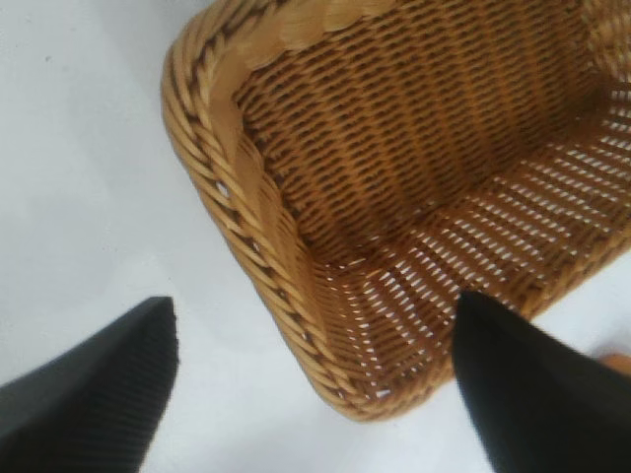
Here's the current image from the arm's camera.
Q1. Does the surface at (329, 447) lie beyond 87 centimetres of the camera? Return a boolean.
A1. false

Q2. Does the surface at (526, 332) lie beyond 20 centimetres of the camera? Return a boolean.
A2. false

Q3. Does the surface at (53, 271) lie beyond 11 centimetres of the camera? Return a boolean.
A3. true

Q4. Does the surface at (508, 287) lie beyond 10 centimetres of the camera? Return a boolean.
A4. true

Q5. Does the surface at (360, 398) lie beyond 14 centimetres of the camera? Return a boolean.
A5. true

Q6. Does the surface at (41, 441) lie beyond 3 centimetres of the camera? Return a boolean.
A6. true

